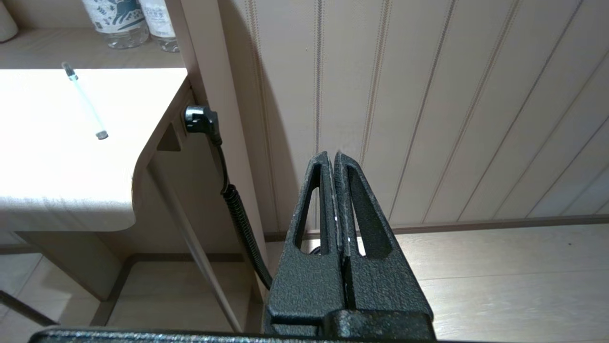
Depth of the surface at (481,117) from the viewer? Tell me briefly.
Around 0.92 m.

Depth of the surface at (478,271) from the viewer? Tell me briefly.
Around 1.39 m.

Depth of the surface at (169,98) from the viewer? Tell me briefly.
Around 0.39 m.

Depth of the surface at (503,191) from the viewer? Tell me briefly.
Around 1.27 m.

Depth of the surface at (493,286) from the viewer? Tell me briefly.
Around 1.35 m.

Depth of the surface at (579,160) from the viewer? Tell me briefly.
Around 1.13 m.

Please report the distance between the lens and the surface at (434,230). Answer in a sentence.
The surface at (434,230) sits about 1.50 m away.

